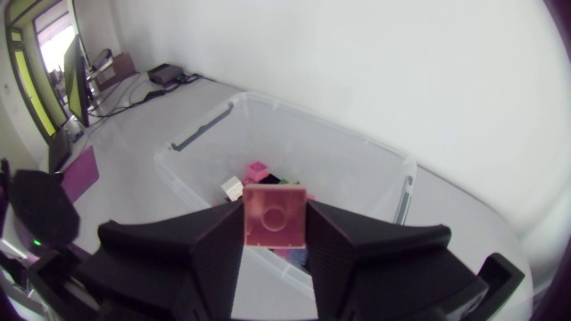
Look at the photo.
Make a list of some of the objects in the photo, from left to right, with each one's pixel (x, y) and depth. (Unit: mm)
brown cardboard box: [122, 67], 1471 mm
black box: [164, 73], 784 mm
white block: [233, 187], 341 mm
pink block: [257, 171], 373 mm
pink block: [274, 214], 96 mm
clear plastic bin: [342, 167], 277 mm

